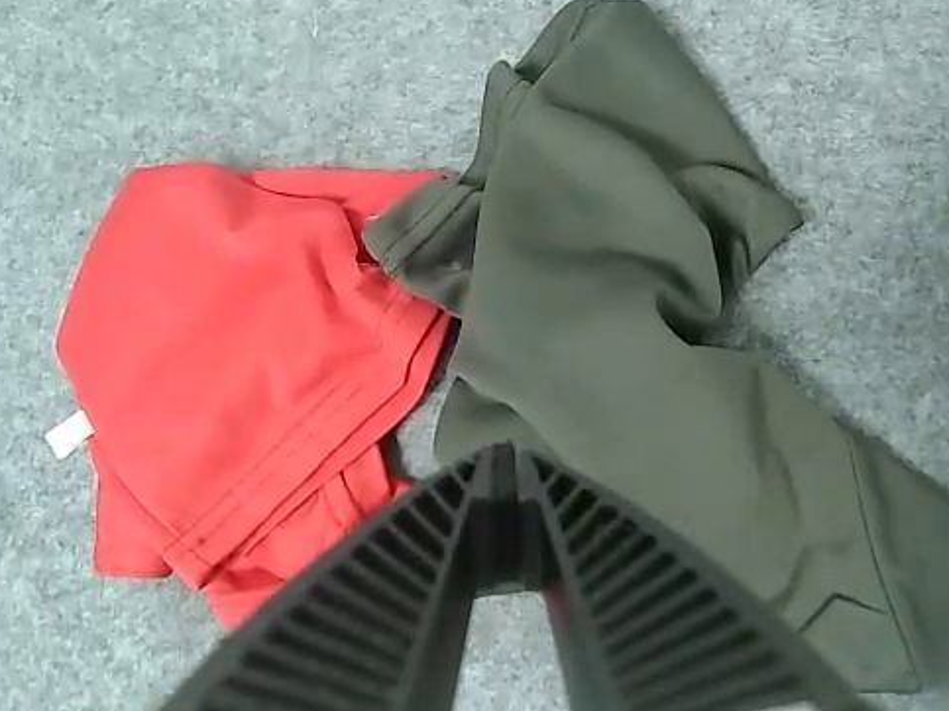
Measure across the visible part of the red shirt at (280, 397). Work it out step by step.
True size ≈ 13.5 cm
Endpoints: (73, 390), (419, 403)
Apparent size = √((419 - 73)² + (403 - 390)²) = 346 px
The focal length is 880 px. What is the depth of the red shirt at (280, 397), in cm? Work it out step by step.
Distance from the camera = focal length · true size / apparent size = 880 · 13.5 / 346 = 34.3 cm
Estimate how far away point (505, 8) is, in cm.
38.3
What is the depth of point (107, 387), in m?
0.341
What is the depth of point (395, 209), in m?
0.325
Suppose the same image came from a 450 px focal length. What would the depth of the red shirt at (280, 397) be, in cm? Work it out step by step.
Distance from the camera = focal length · true size / apparent size = 450 · 13.5 / 346 = 17.6 cm
